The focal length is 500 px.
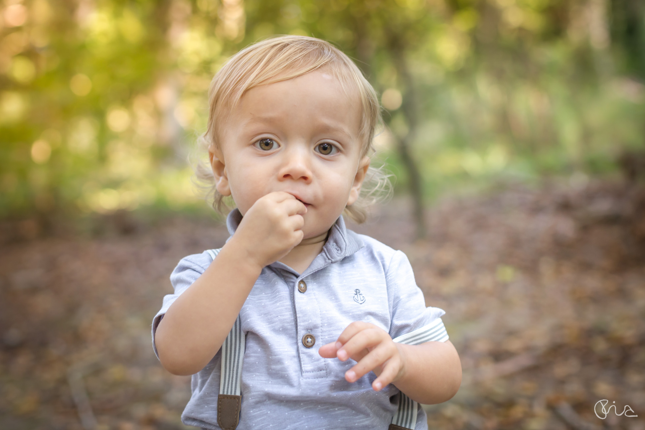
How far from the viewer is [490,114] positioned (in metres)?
12.4

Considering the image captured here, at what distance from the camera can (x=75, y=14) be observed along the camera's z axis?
6.85m

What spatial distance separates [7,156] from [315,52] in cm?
588

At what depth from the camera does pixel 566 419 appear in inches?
105

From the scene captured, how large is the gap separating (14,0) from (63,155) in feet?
6.49

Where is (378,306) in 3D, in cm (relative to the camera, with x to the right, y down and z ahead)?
(13, 22, 121)

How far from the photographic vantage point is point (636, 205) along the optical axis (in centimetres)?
455

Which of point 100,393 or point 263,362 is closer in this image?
point 263,362

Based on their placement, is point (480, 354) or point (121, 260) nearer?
point (480, 354)

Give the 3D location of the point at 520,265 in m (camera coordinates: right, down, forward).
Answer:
(1.92, 0.49, 4.86)

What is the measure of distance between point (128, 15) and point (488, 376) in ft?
27.1

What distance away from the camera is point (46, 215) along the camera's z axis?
669 cm

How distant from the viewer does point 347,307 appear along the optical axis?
119 cm

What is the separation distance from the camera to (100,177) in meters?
8.01

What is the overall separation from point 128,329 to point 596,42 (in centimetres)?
904

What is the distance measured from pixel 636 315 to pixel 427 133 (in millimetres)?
10235

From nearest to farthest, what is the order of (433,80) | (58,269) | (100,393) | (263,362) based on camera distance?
(263,362) → (100,393) → (58,269) → (433,80)

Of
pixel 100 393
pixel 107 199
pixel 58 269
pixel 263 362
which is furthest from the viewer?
pixel 107 199

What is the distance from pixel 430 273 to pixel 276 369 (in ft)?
12.7

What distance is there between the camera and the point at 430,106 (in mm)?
12645

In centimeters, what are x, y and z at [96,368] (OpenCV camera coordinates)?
(-160, 109, 356)

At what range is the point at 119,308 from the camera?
4.56 meters

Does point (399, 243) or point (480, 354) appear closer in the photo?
point (480, 354)
